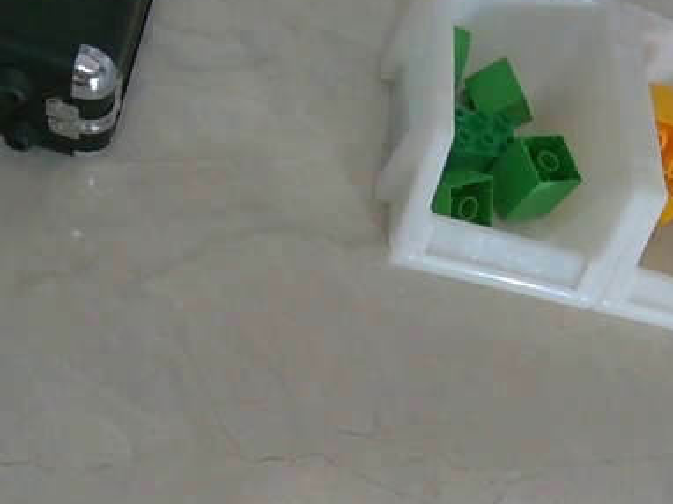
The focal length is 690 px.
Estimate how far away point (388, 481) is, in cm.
32.8
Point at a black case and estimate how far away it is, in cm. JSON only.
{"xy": [2, 32], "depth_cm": 26.9}
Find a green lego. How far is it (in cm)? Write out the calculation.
Location: (534, 173)
Edge pixels: (495, 183), (577, 170)
Apparent span = sqrt((577 - 495)**2 + (183 - 170)**2) = 83 px
Physical span ~ 4.5 cm
Depth = focal length * physical span / apparent span = 690 * 4.5 / 83 = 37.4 cm
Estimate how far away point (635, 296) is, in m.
0.38
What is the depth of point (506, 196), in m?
0.40
